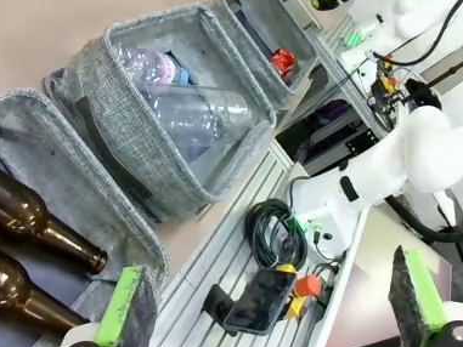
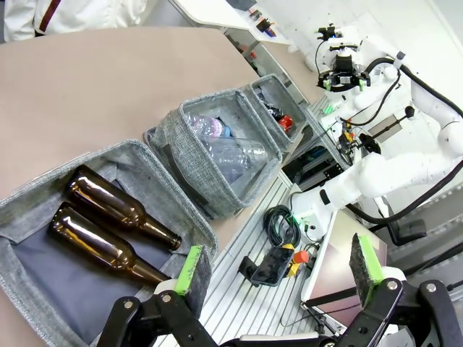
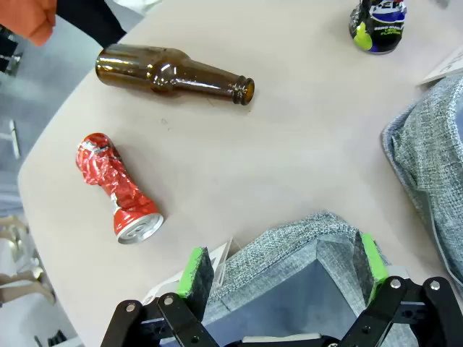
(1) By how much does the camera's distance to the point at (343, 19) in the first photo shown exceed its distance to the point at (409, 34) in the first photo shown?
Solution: 0.34 m
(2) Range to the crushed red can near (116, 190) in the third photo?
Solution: 0.24 m
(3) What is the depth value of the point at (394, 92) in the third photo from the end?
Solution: 2.17 m
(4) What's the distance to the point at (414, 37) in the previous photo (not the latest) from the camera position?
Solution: 2.25 m
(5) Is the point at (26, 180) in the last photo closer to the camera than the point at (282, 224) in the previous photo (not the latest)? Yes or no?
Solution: yes
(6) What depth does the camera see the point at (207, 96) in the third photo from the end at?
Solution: 0.67 m
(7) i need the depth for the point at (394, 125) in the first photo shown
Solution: 2.10 m
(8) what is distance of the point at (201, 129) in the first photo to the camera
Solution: 0.64 m
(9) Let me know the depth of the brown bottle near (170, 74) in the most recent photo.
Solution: 0.24 m
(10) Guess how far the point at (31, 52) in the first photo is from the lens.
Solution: 0.47 m
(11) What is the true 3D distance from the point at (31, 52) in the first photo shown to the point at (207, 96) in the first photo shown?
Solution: 0.28 m
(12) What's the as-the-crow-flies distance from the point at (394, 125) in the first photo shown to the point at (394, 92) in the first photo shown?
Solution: 0.20 m
